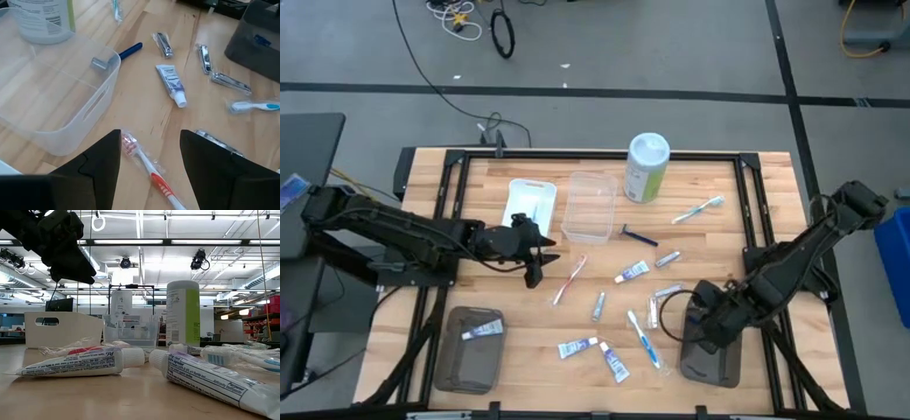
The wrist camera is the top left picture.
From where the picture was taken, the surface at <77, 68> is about 32.3 centimetres away.
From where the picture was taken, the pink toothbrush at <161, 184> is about 23.2 centimetres away.
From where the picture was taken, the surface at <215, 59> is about 40.7 centimetres away.
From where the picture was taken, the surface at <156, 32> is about 43.0 centimetres away.
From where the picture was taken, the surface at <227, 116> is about 32.0 centimetres away.
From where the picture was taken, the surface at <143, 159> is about 24.8 centimetres away.
